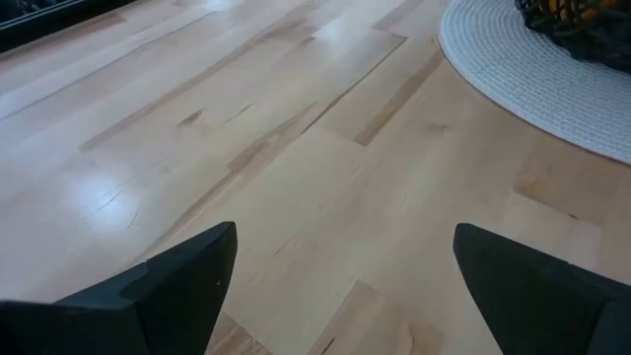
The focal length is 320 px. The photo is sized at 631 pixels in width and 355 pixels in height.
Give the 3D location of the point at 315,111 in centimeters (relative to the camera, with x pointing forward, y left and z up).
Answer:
(23.8, 0.3, 5.1)

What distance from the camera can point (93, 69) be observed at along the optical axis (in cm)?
30.0

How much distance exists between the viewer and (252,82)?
0.885ft

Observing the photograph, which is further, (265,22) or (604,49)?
(265,22)

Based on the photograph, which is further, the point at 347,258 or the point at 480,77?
the point at 480,77

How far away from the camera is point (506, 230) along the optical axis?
6.46 inches

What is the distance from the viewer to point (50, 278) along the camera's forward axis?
0.541 feet

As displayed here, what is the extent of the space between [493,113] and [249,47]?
0.23m

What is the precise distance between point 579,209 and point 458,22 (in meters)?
0.22

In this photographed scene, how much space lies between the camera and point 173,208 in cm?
18.9

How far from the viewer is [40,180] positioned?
0.696 ft

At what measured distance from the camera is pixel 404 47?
0.29 metres

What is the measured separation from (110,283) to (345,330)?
0.10 meters

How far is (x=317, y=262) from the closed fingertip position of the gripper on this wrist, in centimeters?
5.5

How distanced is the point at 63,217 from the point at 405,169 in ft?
0.69

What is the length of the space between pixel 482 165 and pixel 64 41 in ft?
1.40

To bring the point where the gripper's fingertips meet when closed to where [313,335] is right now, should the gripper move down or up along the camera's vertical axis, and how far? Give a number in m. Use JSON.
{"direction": "down", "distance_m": 0.048}

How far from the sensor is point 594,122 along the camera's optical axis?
20.7cm

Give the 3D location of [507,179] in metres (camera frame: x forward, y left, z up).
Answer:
(0.185, -0.110, 0.000)

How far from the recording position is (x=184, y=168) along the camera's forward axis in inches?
8.24

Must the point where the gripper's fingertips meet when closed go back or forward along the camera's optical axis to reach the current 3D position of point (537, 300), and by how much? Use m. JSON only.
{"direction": "back", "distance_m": 0.038}

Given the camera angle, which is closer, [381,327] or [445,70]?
[381,327]

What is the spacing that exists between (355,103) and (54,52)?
1.055 feet

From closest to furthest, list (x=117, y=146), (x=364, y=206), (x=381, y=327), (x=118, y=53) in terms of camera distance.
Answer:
(x=381, y=327) < (x=364, y=206) < (x=117, y=146) < (x=118, y=53)

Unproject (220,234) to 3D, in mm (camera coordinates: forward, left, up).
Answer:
(94, 29, -16)

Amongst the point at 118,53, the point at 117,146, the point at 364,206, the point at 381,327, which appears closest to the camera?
the point at 381,327

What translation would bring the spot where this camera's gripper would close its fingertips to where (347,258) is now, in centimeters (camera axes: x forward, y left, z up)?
(5.0, -0.4, -2.0)
